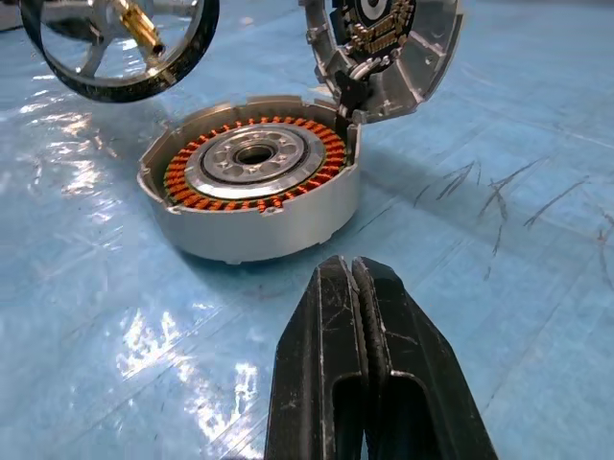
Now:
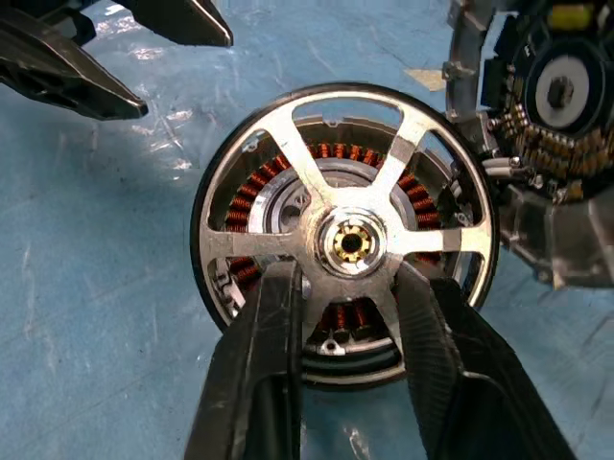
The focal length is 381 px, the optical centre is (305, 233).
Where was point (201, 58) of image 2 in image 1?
[136, 105]
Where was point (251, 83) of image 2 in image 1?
[182, 113]
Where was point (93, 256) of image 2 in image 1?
[37, 249]
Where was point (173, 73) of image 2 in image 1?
[111, 117]
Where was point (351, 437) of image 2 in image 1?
hidden
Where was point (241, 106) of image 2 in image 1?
hidden
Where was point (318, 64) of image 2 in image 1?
[238, 95]
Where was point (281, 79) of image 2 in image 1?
hidden
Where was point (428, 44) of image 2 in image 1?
hidden
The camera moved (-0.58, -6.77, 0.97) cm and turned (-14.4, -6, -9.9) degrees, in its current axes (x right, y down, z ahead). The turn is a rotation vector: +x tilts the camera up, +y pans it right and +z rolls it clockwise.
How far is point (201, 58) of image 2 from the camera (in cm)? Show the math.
Same point in image 1: (136, 105)
Lens distortion: small
With the camera's turn undone = (136, 105) rotated by (14.4, 6, 9.9) degrees = (198, -34)
Shift in y = -34 - 58 = -92 px
Pixels from centre = -34 - 233 = -267 px
Depth = (focal length * move down - pixels from centre * move ahead) / shift = (381 * (-6.77) - (-267) * 0.97) / (-92) = (-2579.37 - (-258.99)) / (-92) = -2320.38 / (-92) = 25.2 cm
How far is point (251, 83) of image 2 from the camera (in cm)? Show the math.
Same point in image 1: (182, 113)
Lens distortion: small
With the camera's turn undone = (182, 113) rotated by (14.4, 6, 9.9) degrees = (245, -17)
Shift in y = -17 - 83 = -100 px
Pixels from centre = -17 - 233 = -250 px
Depth = (focal length * move down - pixels from centre * move ahead) / shift = (381 * (-6.77) - (-250) * 0.97) / (-100) = (-2579.37 - (-242.5)) / (-100) = -2336.87 / (-100) = 23.4 cm
